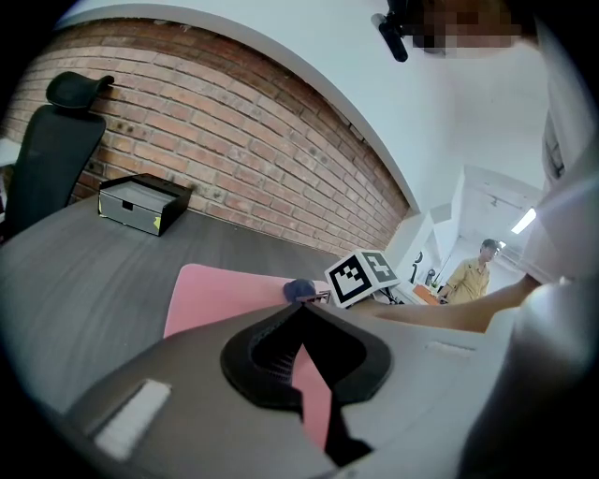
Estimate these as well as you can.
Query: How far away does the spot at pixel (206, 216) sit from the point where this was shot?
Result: 49.6 cm.
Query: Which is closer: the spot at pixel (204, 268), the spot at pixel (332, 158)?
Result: The spot at pixel (204, 268).
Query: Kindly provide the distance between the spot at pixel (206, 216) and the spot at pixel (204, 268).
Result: 31.8 cm.
